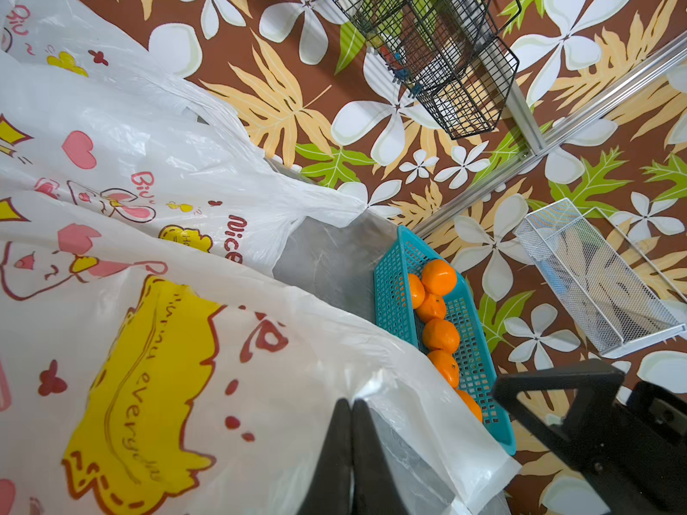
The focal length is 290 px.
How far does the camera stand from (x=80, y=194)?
0.919 ft

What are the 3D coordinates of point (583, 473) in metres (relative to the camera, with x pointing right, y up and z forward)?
(0.150, -0.126, 0.178)

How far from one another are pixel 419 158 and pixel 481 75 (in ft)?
0.646

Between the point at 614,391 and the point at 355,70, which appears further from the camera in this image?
the point at 355,70

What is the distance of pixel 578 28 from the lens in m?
0.502

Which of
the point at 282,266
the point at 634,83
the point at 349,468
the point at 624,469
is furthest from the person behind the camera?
the point at 634,83

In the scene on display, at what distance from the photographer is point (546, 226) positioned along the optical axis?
2.089 feet

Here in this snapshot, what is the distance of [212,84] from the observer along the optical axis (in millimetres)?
469

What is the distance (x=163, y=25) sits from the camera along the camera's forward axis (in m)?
0.397

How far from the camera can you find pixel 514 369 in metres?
0.658

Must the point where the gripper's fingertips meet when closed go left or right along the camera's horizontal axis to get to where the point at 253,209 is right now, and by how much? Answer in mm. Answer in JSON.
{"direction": "left", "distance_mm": 120}

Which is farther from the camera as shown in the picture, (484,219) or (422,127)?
(484,219)

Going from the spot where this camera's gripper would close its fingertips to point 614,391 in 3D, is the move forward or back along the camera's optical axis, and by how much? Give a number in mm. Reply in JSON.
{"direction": "forward", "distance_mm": 72}

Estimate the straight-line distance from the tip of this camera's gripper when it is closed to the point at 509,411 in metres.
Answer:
0.130

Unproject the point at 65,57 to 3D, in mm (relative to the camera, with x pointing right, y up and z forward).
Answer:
(-311, 211, 327)

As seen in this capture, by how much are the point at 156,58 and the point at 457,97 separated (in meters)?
0.517

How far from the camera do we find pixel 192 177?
12.40 inches

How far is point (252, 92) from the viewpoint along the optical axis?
49.0 cm

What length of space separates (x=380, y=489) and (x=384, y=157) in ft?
2.173

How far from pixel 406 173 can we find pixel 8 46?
65.1 centimetres

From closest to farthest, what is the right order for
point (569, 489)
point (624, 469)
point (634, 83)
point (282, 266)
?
point (624, 469) < point (282, 266) < point (569, 489) < point (634, 83)

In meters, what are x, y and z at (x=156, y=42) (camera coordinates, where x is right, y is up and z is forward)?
(-0.265, 0.285, 0.411)

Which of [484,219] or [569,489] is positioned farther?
[484,219]

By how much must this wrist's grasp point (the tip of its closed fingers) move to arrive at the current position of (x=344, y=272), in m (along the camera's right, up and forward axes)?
(0.000, 0.023, 0.458)

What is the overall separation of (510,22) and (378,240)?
444mm

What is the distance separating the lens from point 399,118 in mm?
587

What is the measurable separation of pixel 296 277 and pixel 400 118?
37.4cm
